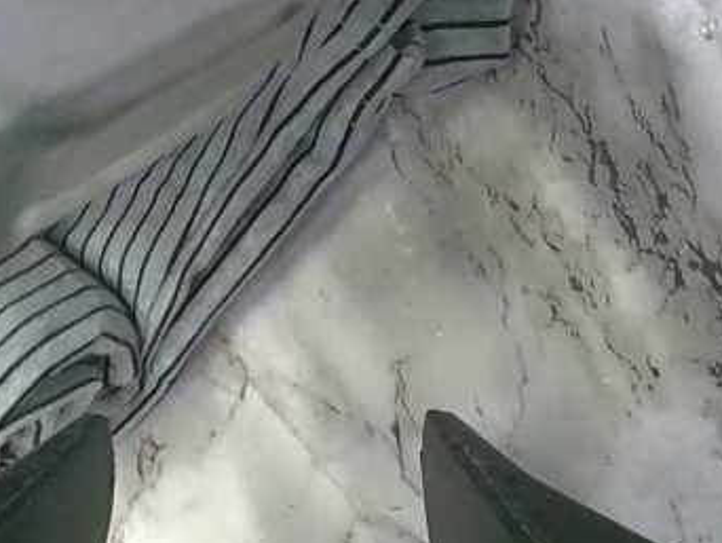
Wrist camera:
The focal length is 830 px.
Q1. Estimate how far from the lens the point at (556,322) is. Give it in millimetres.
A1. 166

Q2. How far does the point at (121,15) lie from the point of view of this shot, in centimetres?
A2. 6.2

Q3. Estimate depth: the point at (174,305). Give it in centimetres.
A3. 17.9

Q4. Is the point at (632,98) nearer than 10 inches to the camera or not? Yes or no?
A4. yes

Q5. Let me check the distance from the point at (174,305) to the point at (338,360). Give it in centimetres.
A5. 3.8

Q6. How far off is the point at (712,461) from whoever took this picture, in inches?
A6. 6.2

